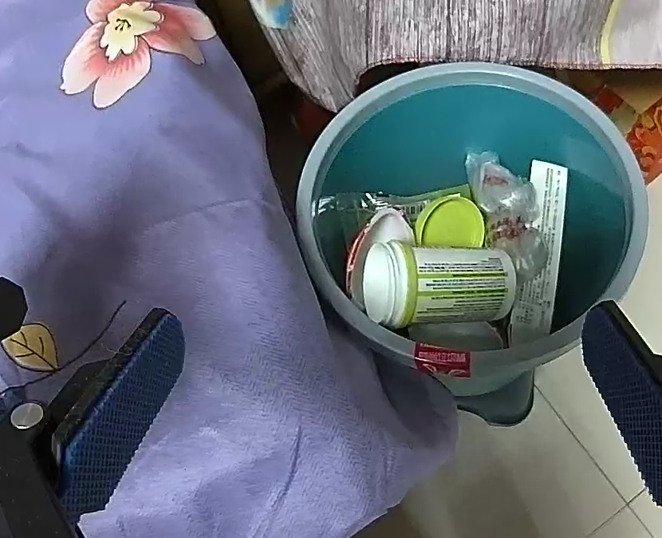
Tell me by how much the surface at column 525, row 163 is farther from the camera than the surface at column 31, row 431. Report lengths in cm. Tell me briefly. That's about 31.0 centimetres.
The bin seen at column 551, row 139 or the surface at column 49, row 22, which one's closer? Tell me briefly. The bin seen at column 551, row 139 is nearer.
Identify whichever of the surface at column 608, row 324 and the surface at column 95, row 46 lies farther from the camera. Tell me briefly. The surface at column 95, row 46 is the farther one.
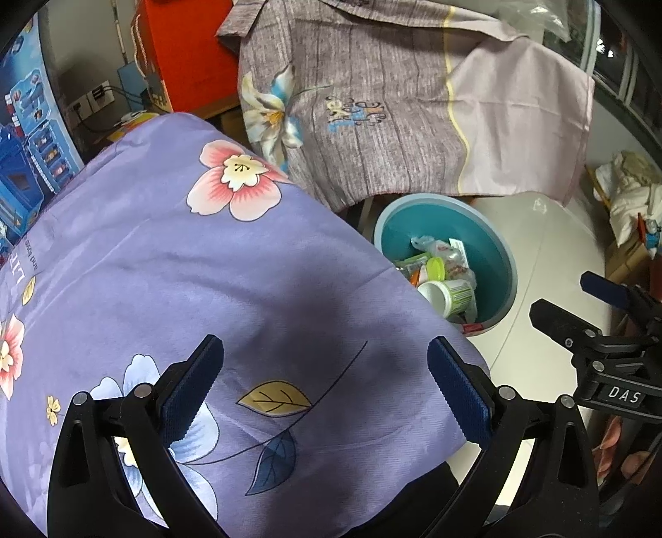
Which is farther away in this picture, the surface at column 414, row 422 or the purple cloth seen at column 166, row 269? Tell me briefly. The purple cloth seen at column 166, row 269 is further.
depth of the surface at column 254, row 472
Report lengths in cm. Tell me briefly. Its depth is about 13.1 centimetres.
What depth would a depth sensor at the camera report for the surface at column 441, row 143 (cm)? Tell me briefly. Roughly 41.4 centimetres from the viewpoint.
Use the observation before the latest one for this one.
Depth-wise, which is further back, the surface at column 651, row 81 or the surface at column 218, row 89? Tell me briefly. The surface at column 651, row 81 is farther.
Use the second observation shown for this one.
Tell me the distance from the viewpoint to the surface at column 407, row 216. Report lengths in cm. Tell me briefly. That's 38.9 centimetres.
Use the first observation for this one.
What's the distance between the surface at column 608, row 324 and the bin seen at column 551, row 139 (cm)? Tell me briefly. Just about 30.0 centimetres.
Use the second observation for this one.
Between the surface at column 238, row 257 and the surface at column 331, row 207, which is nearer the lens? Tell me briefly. The surface at column 238, row 257, I think.
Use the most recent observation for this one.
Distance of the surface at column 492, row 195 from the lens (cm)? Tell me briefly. 51.2 centimetres from the camera.
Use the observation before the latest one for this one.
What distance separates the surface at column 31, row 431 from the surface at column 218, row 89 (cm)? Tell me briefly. ~30.1 centimetres
